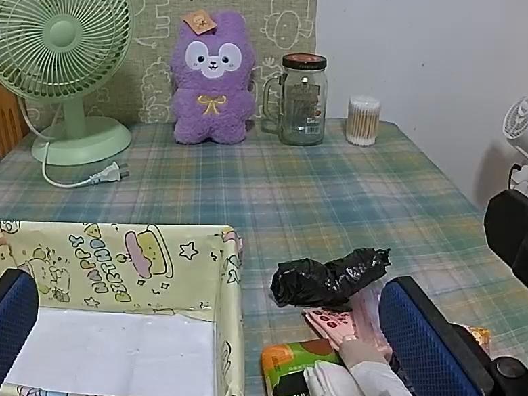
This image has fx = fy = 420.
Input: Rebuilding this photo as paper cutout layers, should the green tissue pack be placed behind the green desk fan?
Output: no
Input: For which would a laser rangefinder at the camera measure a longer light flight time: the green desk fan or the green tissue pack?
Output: the green desk fan
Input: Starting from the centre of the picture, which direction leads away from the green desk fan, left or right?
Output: right
